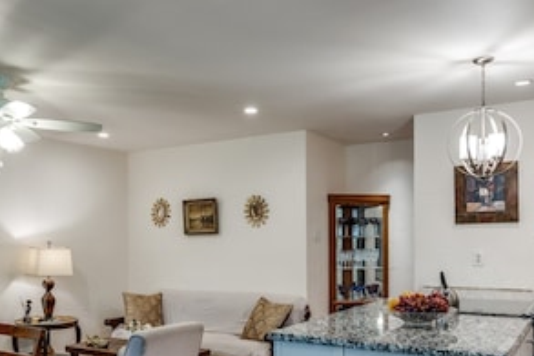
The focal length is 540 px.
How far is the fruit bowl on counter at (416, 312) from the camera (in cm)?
250.8
